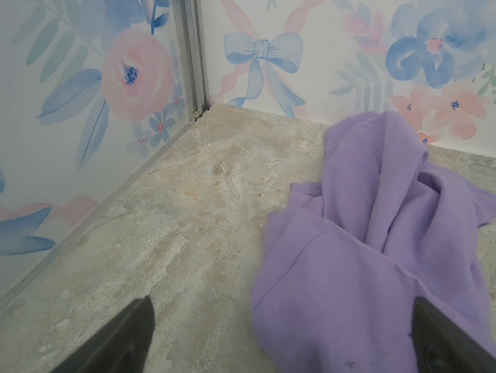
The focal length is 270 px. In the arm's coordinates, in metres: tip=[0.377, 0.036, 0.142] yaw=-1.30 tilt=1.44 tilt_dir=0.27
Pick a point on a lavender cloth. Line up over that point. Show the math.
Lavender cloth: pixel (371, 239)
Spot straight below the gripper: below the image
Error right in the image ≈ 0.080 m
Error up in the image ≈ 0.094 m
Image right, in the arm's axes = (cos(yaw), sin(yaw)) = (cos(-1.30), sin(-1.30)) = (0.267, -0.964)
Image up, in the arm's axes = (-sin(yaw), cos(yaw)) = (0.964, 0.267)
Move = error right · image right + error up · image up = 0.080 · (0.267, -0.964) + 0.094 · (0.964, 0.267) = (0.112, -0.052) m
Goal = tip + move = (0.377, 0.036) + (0.112, -0.052) = (0.489, -0.016) m
Length of the move = √(0.112² + (-0.052)²) = 0.123 m
Lined up already (within 0.02 m)? 0.123 ≥ 0.02, so no
